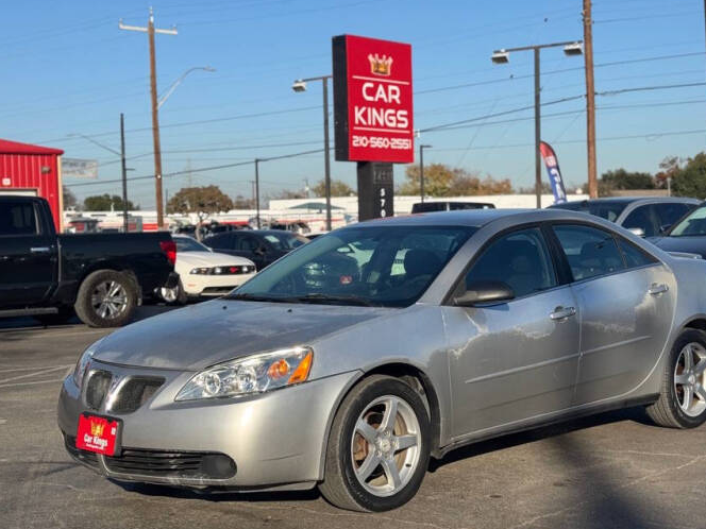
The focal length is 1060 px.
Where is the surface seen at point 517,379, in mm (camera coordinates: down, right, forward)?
(658, 938, 6046)

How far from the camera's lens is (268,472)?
505cm

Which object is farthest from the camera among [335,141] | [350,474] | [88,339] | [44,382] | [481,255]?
[335,141]

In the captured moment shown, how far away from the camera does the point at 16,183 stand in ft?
94.9

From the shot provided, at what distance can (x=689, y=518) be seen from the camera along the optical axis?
524 centimetres

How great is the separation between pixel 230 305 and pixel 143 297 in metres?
9.73

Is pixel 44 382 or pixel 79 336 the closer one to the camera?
pixel 44 382

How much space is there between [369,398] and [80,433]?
1.50 meters

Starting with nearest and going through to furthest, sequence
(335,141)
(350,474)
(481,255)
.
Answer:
(350,474), (481,255), (335,141)

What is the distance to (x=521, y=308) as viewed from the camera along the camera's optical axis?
6.14 m

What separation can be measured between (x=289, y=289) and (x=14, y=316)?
29.1 ft

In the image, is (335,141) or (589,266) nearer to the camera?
(589,266)

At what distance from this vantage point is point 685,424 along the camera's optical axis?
7184 mm

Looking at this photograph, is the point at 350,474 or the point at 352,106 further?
the point at 352,106

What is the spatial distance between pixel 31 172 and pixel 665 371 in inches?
987

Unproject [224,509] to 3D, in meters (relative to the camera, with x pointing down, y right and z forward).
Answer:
(1.28, -0.67, 5.58)

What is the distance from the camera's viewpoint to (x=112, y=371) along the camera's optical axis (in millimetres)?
5428

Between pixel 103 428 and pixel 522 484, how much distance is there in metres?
2.31

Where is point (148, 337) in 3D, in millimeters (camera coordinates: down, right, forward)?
(385, -1082, 5654)

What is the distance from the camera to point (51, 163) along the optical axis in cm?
2979

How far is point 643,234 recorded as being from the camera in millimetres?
15327

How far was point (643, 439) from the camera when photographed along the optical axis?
7041 mm

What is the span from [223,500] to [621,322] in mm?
2747
